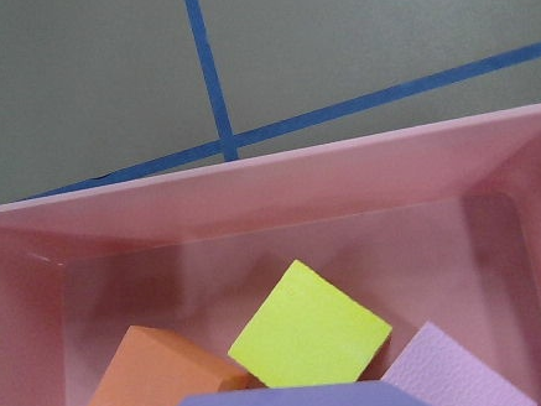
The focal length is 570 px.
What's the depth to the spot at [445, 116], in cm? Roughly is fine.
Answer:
roughly 37 cm
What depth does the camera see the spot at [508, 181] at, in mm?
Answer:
roughly 332 mm
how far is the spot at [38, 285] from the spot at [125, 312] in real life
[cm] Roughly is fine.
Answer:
roughly 6 cm
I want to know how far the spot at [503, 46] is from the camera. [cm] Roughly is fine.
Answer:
roughly 38 cm
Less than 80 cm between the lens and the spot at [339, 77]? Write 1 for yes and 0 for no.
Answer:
1
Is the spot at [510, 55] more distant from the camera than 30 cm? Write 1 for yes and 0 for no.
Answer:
1
